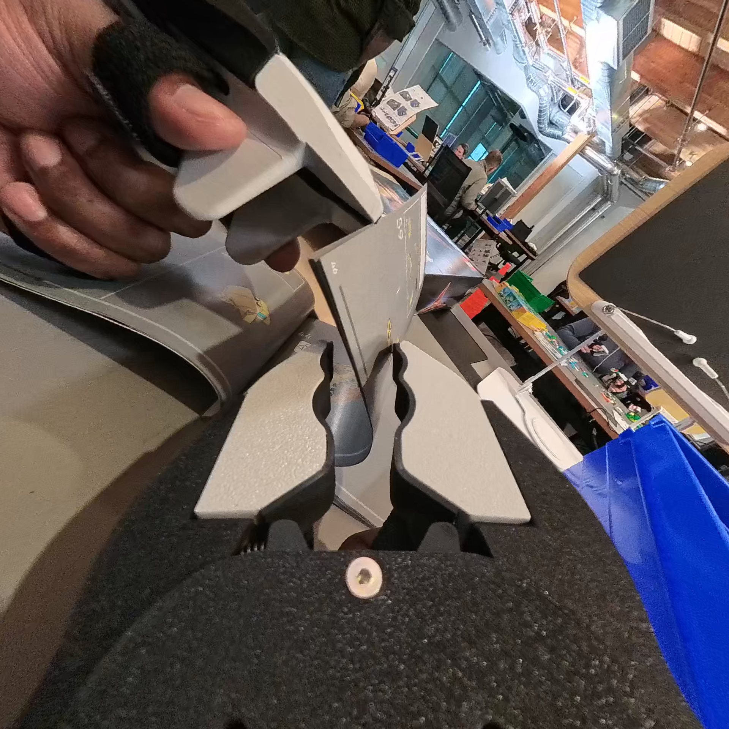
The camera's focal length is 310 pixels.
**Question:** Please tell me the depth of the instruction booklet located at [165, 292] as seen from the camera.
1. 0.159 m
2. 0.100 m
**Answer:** 1.

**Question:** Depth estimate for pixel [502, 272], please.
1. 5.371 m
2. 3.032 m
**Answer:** 2.

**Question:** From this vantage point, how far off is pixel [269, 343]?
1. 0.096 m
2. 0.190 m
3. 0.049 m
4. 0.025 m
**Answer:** 2.

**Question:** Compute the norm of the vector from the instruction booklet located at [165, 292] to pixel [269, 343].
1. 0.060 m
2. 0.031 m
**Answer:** 1.

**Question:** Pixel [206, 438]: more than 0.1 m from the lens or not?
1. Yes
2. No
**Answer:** 2.

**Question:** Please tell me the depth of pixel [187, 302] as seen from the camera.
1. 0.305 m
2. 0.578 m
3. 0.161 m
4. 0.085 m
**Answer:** 3.

